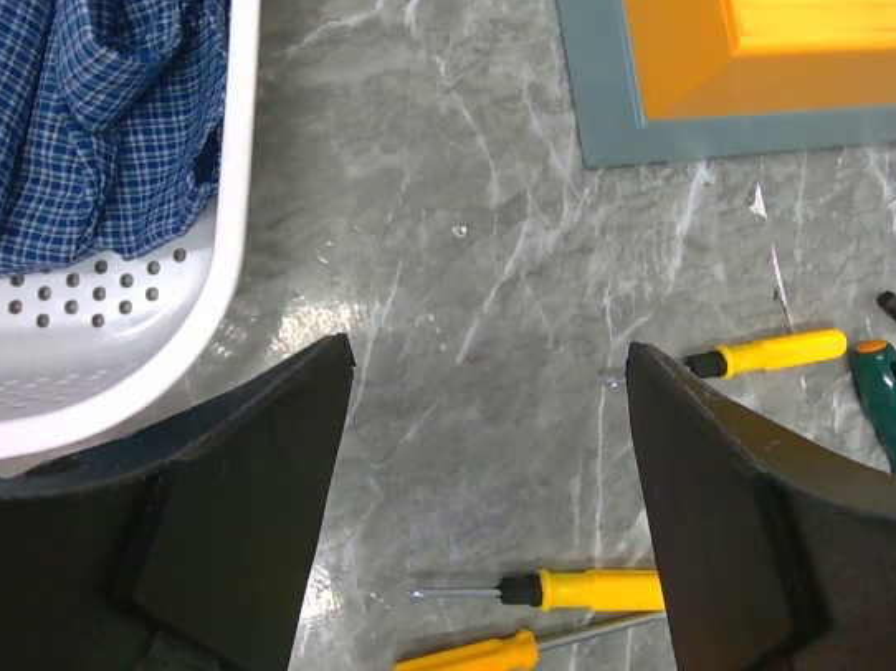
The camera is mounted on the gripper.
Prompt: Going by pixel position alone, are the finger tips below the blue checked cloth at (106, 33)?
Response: Yes.

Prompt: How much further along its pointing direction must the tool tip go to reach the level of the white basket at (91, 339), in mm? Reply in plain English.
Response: Roughly 74 millimeters ahead of the tips.

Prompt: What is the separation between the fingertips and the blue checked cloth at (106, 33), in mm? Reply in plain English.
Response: About 206 millimeters.

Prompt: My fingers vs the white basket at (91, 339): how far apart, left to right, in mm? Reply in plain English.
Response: Probably 180 millimeters to the left.

